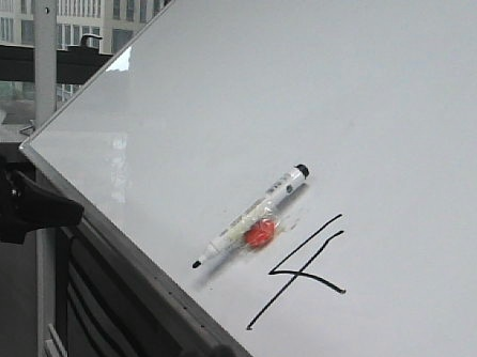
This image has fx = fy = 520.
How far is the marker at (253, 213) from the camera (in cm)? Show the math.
Actual size ≈ 13.2 cm
Endpoints: (194, 267), (306, 167)
Size in the image = √((306 - 194)² + (267 - 167)²) = 150 px
Distance = focal length · actual size / size in the image = 520 · 13.2 / 150 = 45.8 cm
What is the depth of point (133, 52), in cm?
94.4
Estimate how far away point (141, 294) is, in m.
0.519
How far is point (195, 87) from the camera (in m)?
0.713
